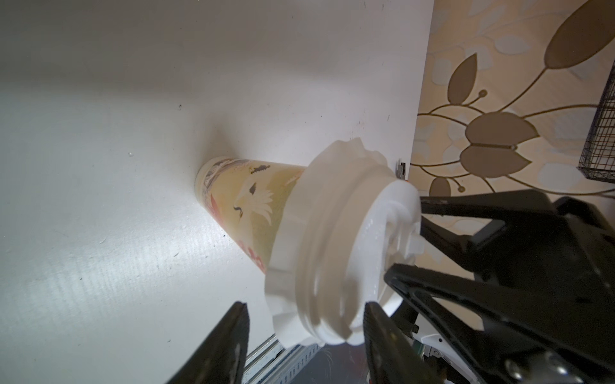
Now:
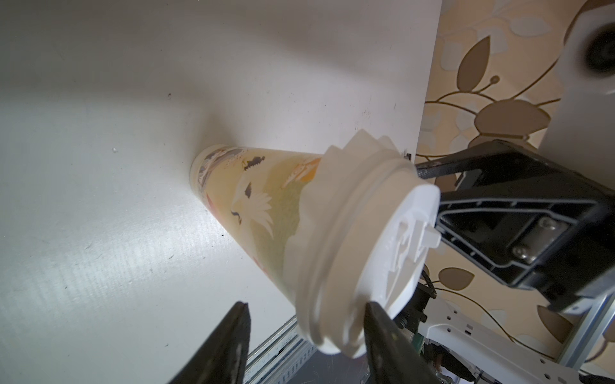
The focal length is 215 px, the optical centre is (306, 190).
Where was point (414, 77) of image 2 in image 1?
[406, 91]
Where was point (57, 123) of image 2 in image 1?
[83, 130]
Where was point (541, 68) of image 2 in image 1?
[525, 83]
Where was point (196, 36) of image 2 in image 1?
[205, 55]
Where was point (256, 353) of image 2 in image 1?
[254, 355]
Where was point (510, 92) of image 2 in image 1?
[497, 104]
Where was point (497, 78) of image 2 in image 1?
[485, 92]
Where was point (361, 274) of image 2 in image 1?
[343, 253]
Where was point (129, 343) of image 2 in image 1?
[134, 336]
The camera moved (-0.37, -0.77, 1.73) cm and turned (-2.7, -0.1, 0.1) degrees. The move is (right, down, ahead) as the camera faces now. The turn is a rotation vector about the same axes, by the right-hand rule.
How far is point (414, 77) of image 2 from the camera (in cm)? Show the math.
In image 1: (406, 91)
Lens distortion: small, but non-square pixels can throw off triangulation
Estimated depth ~ 46.4 cm
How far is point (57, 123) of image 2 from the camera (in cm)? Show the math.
In image 1: (83, 130)
Lens distortion: small
Corrected for the turn = (83, 130) rotated by (2.7, 0.1, -0.1) degrees = (80, 119)
Disparity in x = 80 - 57 = 23 px
Pixels from centre = 80 - 306 = -226 px
Depth = (focal length * move right - pixels from centre * move ahead) / disparity = (215 * (-0.37) - (-226) * 1.73) / 23 = (-79.55 - (-390.98)) / 23 = 311.43 / 23 = 13.5 cm
